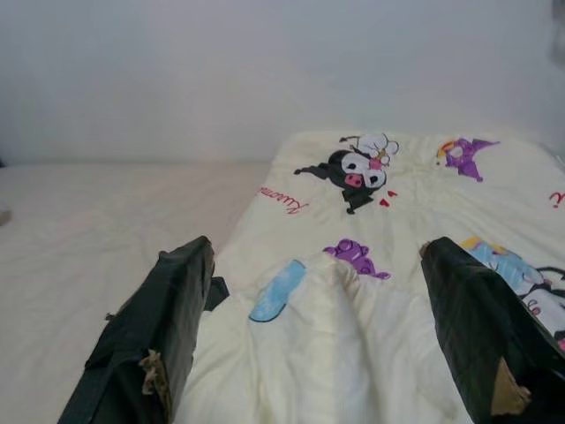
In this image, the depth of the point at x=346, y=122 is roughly 892 mm.
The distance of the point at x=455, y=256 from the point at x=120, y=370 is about 80 mm.
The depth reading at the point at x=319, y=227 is 679 mm.
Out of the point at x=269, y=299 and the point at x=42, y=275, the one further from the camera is the point at x=42, y=275.
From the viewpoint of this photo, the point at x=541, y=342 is 64 mm away.
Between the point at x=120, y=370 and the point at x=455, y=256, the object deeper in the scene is the point at x=455, y=256.
